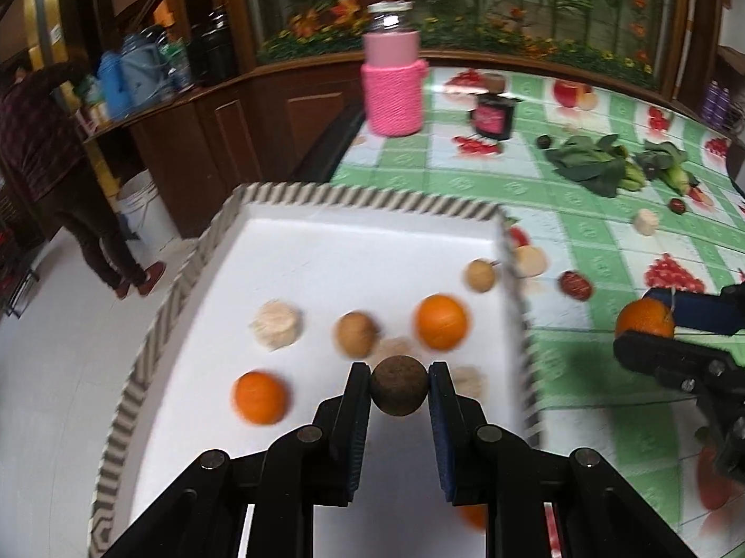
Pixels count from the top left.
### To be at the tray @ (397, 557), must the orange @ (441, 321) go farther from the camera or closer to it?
closer

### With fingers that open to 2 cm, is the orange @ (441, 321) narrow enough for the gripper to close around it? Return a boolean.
false

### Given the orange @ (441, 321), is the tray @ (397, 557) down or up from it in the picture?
down

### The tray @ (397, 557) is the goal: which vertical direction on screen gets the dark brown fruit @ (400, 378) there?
down

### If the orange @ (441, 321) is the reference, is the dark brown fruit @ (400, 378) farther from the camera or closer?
closer

